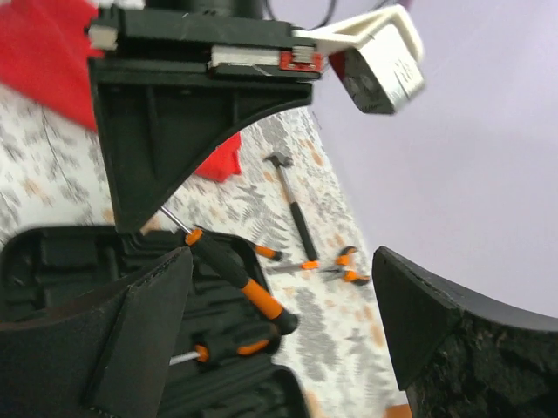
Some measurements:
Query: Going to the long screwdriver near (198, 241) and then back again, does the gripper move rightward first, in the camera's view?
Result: no
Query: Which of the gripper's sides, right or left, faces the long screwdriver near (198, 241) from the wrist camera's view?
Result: left
